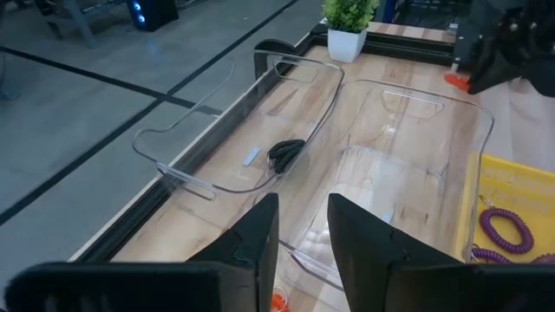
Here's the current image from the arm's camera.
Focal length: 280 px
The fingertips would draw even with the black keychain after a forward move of 11.3 inches.
